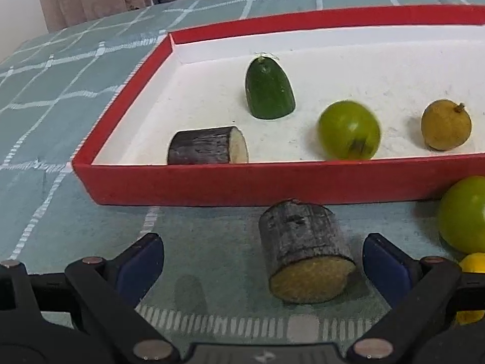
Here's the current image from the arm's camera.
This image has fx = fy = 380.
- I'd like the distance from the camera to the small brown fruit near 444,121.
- Maybe 18.9 centimetres.
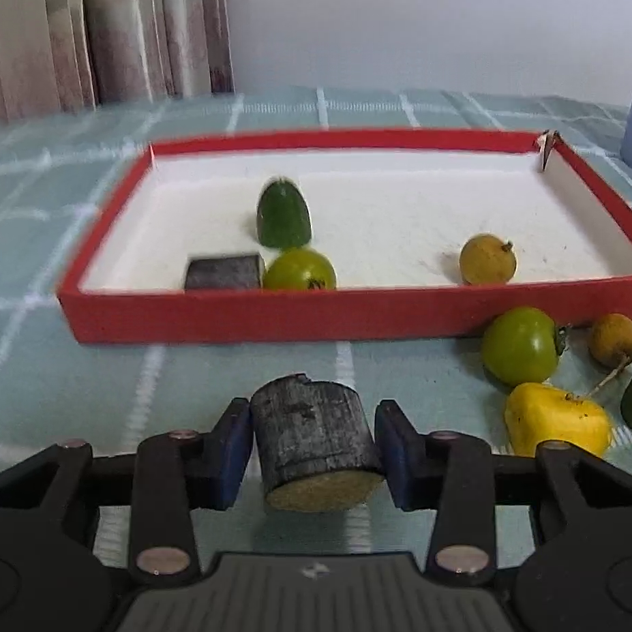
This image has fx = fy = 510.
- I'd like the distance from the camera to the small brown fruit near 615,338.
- Maybe 20.8 centimetres.
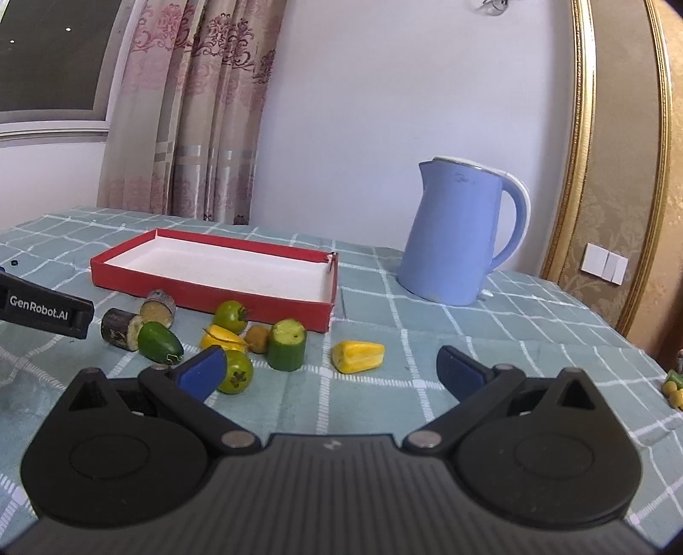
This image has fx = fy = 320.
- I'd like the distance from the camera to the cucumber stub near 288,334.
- Maybe 27.2 centimetres.
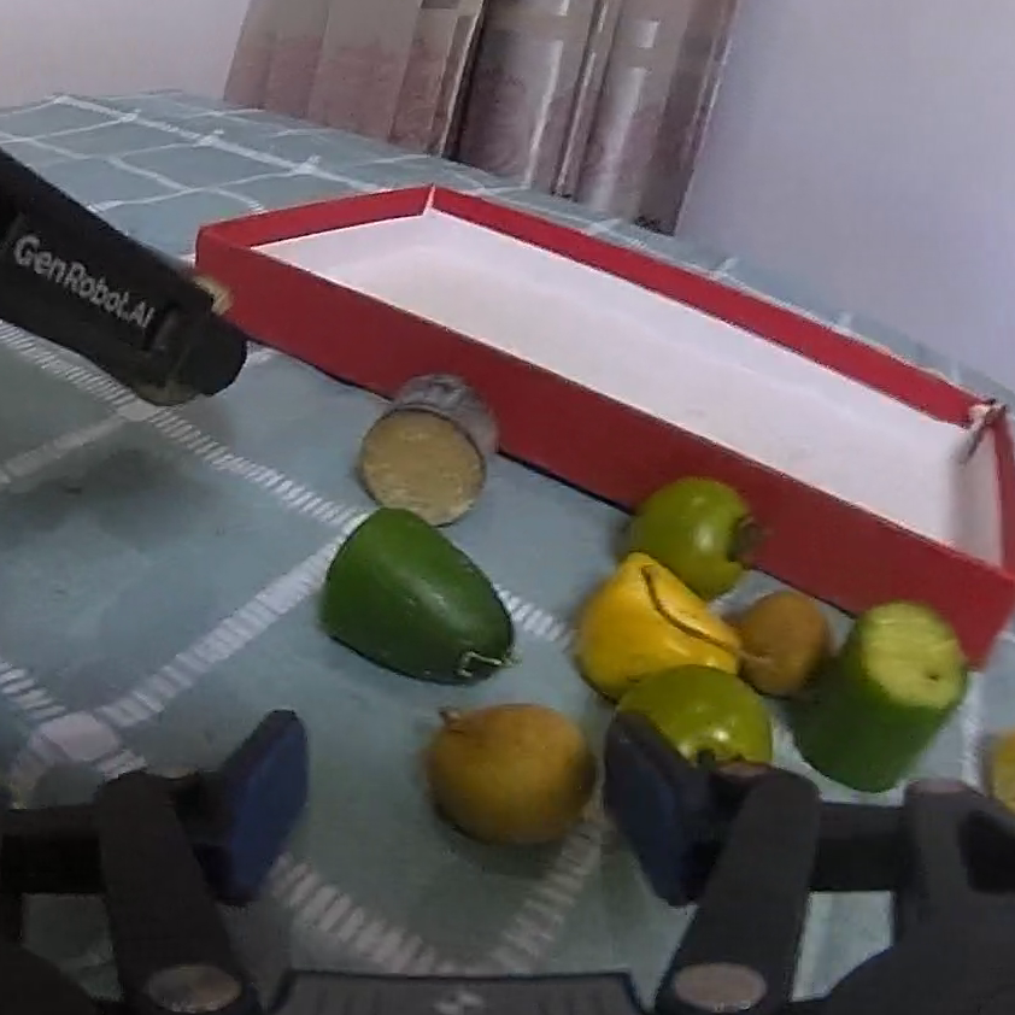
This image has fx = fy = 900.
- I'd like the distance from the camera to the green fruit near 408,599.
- Maybe 19.1 centimetres.
